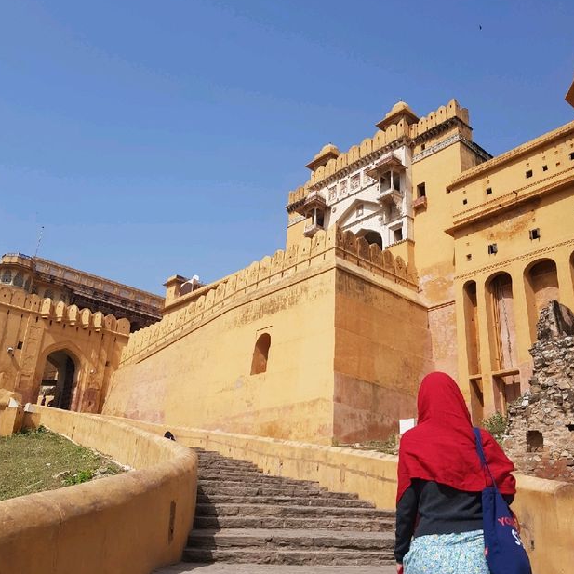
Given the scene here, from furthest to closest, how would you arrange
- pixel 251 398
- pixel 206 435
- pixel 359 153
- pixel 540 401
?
pixel 359 153 > pixel 251 398 > pixel 206 435 > pixel 540 401

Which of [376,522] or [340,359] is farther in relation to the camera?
[340,359]

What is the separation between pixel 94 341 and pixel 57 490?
26.2 meters

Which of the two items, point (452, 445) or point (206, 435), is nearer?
point (452, 445)

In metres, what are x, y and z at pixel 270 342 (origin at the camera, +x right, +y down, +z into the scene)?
(-0.48, 1.59, 16.17)

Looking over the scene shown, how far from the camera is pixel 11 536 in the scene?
2335 mm

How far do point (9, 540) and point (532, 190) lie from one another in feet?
52.0

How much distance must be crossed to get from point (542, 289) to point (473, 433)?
1393 centimetres

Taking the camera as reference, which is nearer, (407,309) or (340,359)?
(340,359)

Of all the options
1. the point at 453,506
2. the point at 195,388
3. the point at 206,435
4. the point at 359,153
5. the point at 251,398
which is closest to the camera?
the point at 453,506

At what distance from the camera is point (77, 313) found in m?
27.5

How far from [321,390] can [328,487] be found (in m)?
5.49

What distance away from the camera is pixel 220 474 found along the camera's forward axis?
817 cm

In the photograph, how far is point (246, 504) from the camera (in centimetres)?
621

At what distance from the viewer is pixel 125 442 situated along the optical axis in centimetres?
1044

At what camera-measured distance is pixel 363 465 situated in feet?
24.8

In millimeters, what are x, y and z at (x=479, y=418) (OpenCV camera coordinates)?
(5187, 3533, 15249)

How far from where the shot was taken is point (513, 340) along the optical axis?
50.3 feet

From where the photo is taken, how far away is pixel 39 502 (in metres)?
2.63

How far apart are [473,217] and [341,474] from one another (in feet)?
36.4

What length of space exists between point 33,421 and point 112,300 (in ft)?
61.7

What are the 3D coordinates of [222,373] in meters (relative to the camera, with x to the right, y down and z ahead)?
(-1.97, 2.66, 17.40)

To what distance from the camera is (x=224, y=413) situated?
54.1ft
